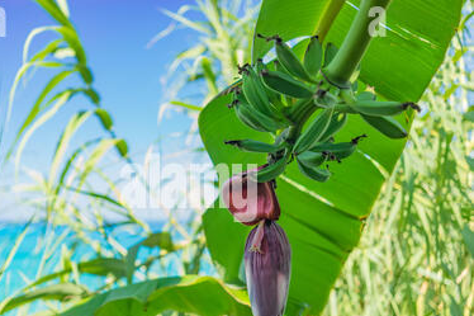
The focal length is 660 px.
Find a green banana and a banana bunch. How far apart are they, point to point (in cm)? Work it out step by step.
Green banana: at (382, 107), depth ≈ 100.5 cm
Banana bunch: at (297, 105), depth ≈ 110.1 cm
Difference across the image ≈ 11.5 cm
Depth difference = 110.1 − 100.5 = 9.6 cm
Straight-line distance = √(difference across the image² + depth difference²) = √(11.5² + 9.6²) = 15.0 cm
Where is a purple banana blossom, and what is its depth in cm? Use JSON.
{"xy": [268, 276], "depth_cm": 113.3}
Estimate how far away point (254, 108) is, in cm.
119.0
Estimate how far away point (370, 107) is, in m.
1.01
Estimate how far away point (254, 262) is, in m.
1.16
